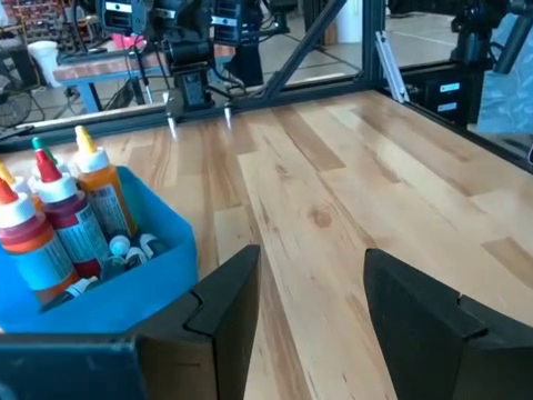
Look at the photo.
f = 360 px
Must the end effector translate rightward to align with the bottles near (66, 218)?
No.
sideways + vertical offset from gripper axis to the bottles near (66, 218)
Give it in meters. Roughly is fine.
Left: 0.19 m; down: 0.06 m.
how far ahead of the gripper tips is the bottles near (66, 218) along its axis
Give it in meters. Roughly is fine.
About 0.17 m.
